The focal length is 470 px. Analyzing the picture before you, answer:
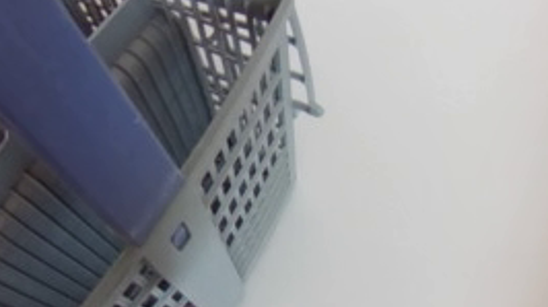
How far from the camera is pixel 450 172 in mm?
229

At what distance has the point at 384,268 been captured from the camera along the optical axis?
8.14 inches

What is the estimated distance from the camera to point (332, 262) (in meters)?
0.210

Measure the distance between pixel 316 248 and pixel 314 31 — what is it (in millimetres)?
137

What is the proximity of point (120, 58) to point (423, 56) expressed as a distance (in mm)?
185

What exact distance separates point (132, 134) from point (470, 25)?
0.258m

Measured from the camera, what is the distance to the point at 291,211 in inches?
8.84

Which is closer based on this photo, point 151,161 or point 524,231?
point 151,161

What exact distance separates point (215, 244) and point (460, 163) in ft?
0.485

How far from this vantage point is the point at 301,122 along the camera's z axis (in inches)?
9.84

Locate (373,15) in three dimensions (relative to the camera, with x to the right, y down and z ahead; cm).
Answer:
(6.5, -8.8, 28.7)

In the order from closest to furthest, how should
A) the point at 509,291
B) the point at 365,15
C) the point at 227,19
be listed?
1. the point at 227,19
2. the point at 509,291
3. the point at 365,15

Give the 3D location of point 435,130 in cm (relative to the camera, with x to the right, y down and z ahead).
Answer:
(8.7, -1.3, 24.1)

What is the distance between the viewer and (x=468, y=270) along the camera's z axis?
0.665 feet

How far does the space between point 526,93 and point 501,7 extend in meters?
0.074

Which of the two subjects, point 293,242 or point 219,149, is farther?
point 293,242

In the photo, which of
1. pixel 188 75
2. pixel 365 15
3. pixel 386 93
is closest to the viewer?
pixel 188 75

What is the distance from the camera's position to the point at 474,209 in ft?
0.713

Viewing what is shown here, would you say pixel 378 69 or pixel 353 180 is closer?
pixel 353 180

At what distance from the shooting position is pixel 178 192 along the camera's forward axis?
0.355 ft

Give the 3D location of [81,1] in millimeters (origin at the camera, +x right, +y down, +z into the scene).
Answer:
(-78, -66, 179)

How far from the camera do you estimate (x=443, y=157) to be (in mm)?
233

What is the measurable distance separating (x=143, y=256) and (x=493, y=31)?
266 millimetres
